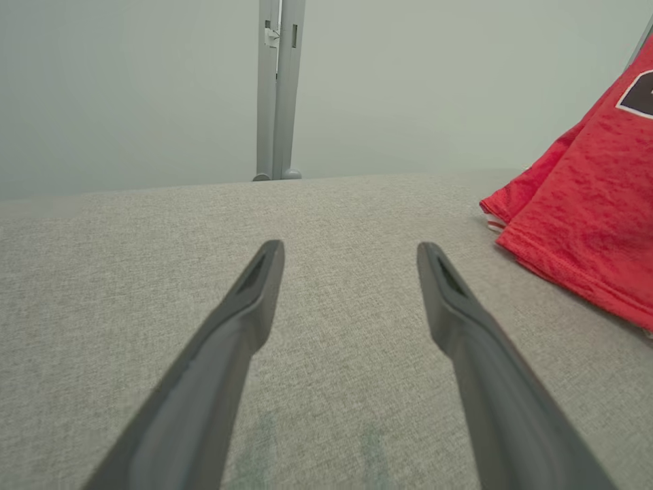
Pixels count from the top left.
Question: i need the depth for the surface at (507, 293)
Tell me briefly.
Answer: The depth of the surface at (507, 293) is 24.6 cm.

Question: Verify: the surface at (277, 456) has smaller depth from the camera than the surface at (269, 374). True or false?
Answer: true

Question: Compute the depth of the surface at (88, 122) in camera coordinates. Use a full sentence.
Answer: The camera's distance to the surface at (88, 122) comes out to 49.7 cm.

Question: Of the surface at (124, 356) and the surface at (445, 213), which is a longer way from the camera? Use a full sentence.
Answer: Of the surface at (124, 356) and the surface at (445, 213), the one sitting further away is the surface at (445, 213).

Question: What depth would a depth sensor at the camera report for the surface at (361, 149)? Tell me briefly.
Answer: The depth of the surface at (361, 149) is 73.1 cm.

